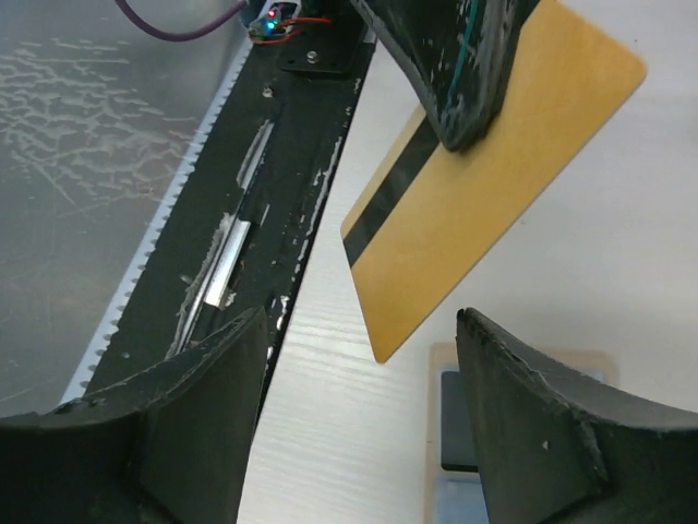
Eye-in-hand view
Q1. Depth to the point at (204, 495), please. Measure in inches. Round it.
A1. about 4 inches

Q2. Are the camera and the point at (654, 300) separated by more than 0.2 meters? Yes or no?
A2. yes

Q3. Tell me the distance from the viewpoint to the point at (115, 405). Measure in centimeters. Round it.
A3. about 8 centimeters

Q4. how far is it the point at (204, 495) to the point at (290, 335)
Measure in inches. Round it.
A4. about 8 inches

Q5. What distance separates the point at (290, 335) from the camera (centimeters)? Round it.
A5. about 31 centimeters

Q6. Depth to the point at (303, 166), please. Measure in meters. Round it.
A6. about 0.37 meters

